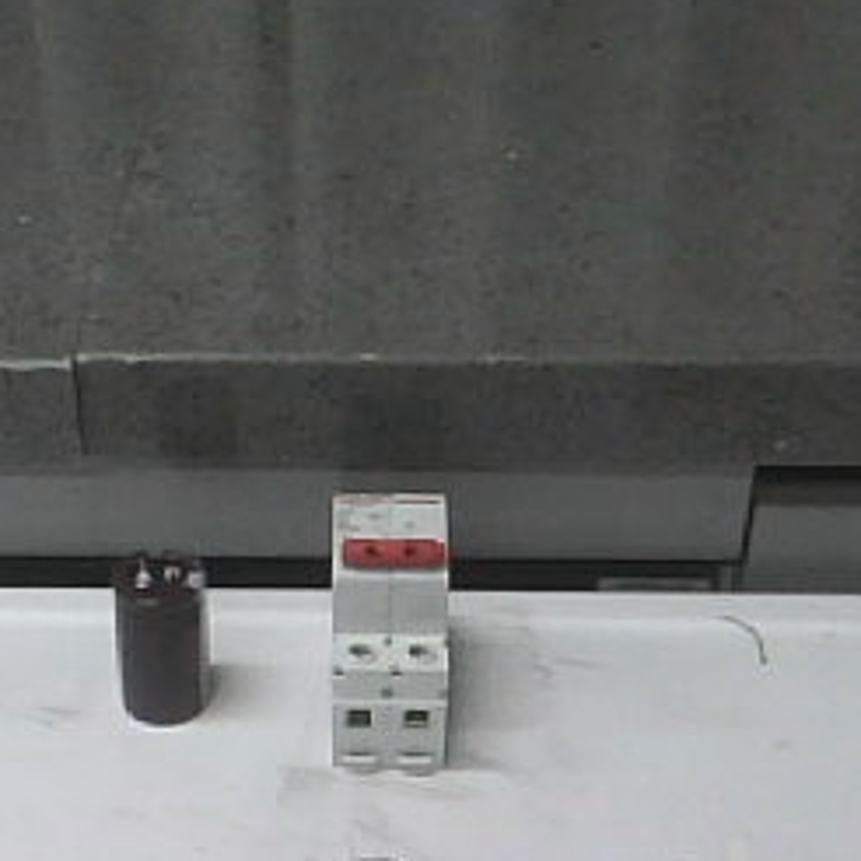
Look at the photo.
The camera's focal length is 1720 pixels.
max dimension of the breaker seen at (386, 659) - 3.4 inches
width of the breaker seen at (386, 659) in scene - 1.4 inches
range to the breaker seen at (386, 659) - 20.7 inches
